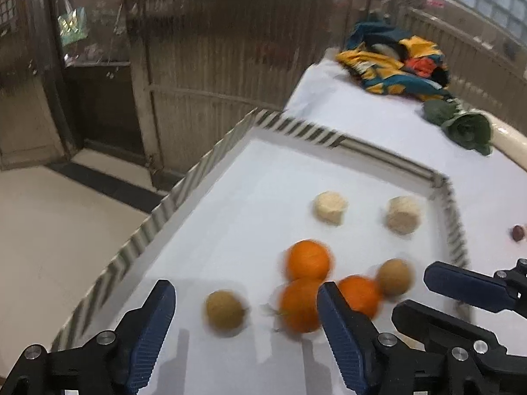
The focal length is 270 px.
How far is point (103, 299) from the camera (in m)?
0.14
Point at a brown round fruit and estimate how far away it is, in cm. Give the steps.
Location: (226, 313)
Edge pixels: (209, 327), (240, 296)
Size in pixels = √((240 − 209)² + (327 − 296)²) = 44 px
Physical size ≈ 2.5 cm
Distance = focal length × physical size / size in pixels = 270 × 2.5 / 44 = 15.3 cm
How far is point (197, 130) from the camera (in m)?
1.02
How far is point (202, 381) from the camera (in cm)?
13.1
